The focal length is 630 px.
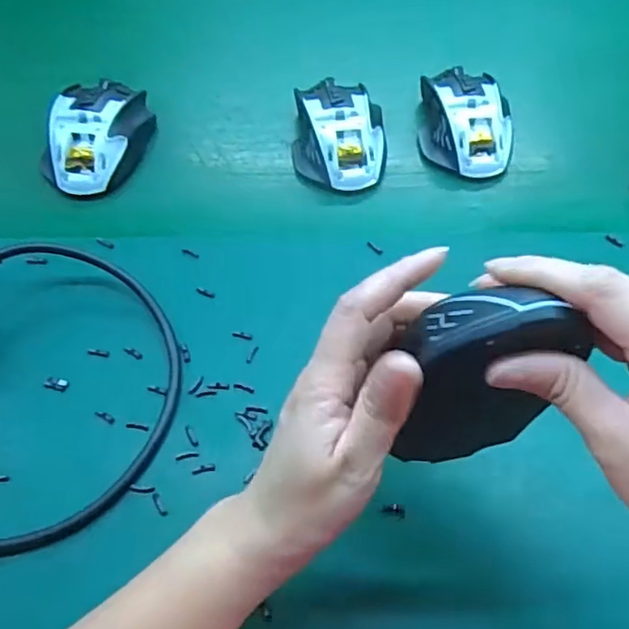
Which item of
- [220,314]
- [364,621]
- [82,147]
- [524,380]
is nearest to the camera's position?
[524,380]

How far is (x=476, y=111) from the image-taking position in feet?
1.620

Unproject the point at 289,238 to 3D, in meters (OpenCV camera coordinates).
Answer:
(-0.018, -0.056, 0.462)

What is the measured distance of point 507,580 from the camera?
340 mm

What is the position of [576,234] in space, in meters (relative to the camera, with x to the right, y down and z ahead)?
(0.195, -0.060, 0.462)

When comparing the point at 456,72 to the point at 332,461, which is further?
the point at 456,72

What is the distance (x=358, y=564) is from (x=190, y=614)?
4.27 inches

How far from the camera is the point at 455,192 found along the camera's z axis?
0.495 meters

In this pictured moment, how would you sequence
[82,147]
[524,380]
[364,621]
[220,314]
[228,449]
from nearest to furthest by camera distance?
1. [524,380]
2. [364,621]
3. [228,449]
4. [220,314]
5. [82,147]

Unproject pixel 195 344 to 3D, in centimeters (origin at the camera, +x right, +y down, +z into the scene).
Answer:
(-7.7, 2.0, 40.9)

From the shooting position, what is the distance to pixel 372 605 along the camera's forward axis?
336 millimetres

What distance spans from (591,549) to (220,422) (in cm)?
22.3

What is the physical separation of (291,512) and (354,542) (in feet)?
0.361

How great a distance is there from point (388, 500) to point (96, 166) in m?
0.329

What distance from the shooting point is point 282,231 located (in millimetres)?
466

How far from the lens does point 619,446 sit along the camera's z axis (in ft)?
0.713

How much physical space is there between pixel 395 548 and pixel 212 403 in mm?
138

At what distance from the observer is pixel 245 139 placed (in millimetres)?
528

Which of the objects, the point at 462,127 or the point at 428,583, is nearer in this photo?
the point at 428,583

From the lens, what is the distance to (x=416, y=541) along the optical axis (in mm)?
347

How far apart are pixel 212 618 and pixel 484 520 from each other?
165 millimetres

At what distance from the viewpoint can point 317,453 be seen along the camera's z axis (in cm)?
24.2
